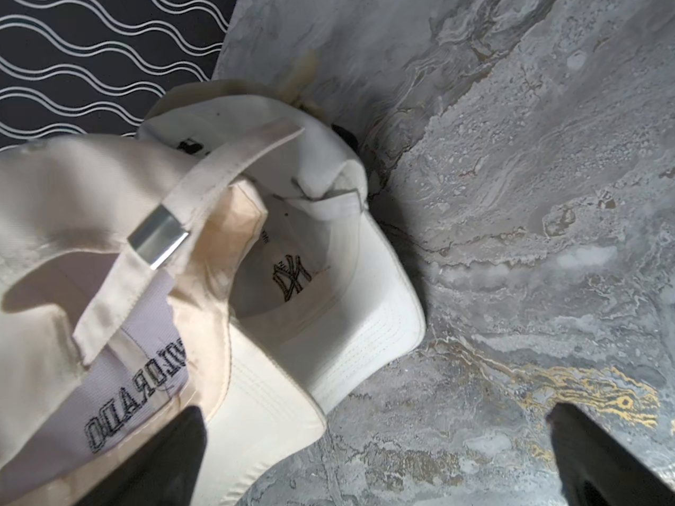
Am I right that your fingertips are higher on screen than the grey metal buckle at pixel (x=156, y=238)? No.
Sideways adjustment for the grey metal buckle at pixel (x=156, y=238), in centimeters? Close to 10.0cm left.
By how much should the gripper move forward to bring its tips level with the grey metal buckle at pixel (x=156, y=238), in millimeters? Around 72mm to go.
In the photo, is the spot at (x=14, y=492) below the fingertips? Yes.
